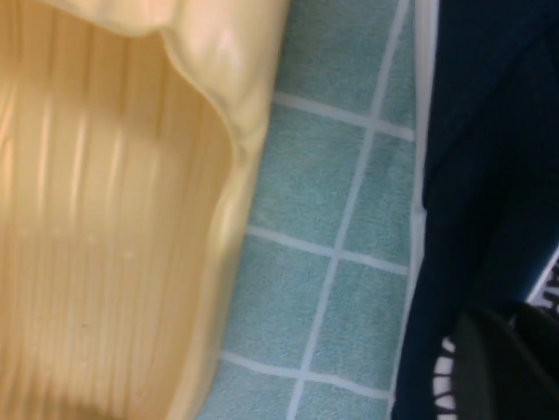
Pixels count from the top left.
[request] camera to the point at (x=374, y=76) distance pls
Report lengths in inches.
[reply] 6.0 inches.
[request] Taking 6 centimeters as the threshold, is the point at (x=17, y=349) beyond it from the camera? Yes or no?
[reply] Yes.
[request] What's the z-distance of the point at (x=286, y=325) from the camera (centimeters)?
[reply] 16.2 centimeters.
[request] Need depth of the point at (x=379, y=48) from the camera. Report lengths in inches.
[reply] 6.0 inches.
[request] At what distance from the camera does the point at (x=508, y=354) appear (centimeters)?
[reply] 9.4 centimeters.
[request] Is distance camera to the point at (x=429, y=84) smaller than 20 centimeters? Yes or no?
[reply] Yes.
